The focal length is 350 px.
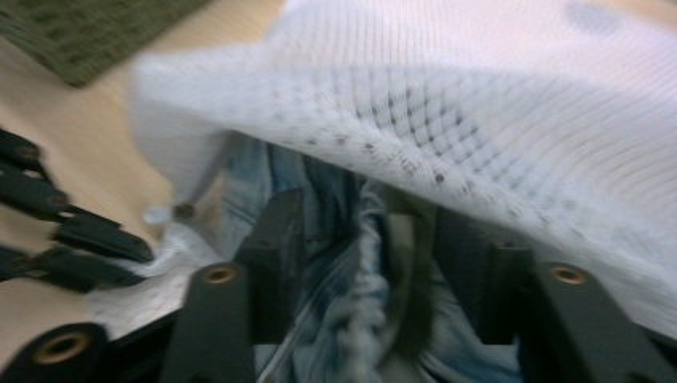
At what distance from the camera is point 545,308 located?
0.063 metres

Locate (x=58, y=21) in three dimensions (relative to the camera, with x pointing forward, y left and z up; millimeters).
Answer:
(202, 164, 100)

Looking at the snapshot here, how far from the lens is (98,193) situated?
0.648ft

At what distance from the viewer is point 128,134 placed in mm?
217

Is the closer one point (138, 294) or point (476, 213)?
point (476, 213)

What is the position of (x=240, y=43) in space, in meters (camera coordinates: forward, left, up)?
(0.254, 0.071, 0.109)

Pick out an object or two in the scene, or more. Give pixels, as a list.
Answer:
- jeans [334, 208]

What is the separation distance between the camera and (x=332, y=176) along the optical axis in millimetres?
119

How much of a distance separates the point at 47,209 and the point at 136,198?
0.056 metres

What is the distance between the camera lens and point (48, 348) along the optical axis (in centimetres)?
5.5

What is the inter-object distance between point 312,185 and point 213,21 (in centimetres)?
21.2

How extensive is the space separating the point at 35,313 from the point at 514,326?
0.675 ft

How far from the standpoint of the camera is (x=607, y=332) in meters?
0.055

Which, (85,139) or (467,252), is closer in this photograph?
(467,252)

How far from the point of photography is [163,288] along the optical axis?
17.5 centimetres

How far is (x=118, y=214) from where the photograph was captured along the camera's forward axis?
0.193 meters

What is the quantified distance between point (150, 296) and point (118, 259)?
2.4 cm

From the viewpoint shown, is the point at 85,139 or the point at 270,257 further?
the point at 85,139
